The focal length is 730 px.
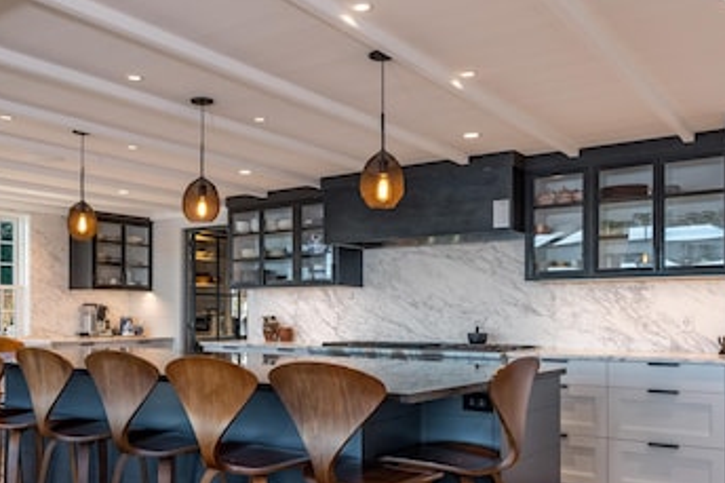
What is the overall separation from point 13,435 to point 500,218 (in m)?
3.77

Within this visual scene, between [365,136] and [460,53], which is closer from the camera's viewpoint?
[460,53]

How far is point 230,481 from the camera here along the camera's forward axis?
3.07 metres

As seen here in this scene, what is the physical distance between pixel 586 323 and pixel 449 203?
4.55ft

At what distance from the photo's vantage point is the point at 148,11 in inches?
116

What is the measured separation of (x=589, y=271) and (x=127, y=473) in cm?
359

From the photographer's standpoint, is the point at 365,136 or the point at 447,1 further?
the point at 365,136

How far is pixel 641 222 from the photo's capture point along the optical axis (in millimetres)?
5460

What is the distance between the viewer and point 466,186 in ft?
19.2

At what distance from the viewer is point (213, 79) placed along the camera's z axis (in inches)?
150

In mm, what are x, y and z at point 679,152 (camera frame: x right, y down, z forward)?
(2088, -568, 5335)

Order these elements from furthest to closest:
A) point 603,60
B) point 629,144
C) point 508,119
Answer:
point 629,144
point 508,119
point 603,60

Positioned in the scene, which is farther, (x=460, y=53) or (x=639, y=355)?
(x=639, y=355)

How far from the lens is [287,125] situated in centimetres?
476

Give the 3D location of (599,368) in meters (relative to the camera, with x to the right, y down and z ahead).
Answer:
(1.53, 0.84, 5.01)

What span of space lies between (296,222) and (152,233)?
8.44 ft

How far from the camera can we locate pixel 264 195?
7218 mm

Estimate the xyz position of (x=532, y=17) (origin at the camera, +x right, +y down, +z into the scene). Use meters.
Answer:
(0.68, -0.90, 3.24)

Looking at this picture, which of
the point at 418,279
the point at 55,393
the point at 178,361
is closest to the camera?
the point at 178,361

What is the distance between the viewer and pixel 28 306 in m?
7.49

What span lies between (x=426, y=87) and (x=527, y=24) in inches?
35.3

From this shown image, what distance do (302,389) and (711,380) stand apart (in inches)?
130

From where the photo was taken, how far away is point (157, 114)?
4.33 m
